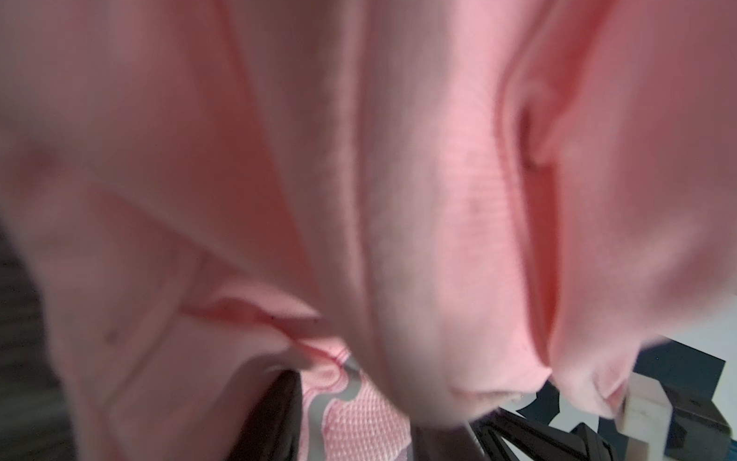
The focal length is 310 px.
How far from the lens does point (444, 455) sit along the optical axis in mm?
67

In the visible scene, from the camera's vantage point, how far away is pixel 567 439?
24.8 centimetres

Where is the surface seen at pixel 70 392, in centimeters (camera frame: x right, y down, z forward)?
(-6.2, 3.1, 6.4)

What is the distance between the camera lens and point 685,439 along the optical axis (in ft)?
0.685

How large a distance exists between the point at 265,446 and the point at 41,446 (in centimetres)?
4.6

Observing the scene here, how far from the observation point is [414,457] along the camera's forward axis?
7.4 centimetres

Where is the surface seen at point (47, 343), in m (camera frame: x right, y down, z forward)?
(-0.063, 0.020, 0.059)

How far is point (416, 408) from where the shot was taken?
3.12 inches

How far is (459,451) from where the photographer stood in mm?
67

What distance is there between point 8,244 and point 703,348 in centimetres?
85.8

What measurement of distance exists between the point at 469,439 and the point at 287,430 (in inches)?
1.75

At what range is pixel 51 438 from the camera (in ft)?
0.211

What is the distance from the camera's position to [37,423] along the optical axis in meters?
0.061

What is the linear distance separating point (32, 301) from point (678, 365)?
84.3 cm

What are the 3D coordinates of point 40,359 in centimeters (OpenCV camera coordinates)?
(-6.4, 2.3, 5.9)

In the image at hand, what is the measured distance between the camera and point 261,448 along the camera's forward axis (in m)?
0.066

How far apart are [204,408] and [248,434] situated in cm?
1.3
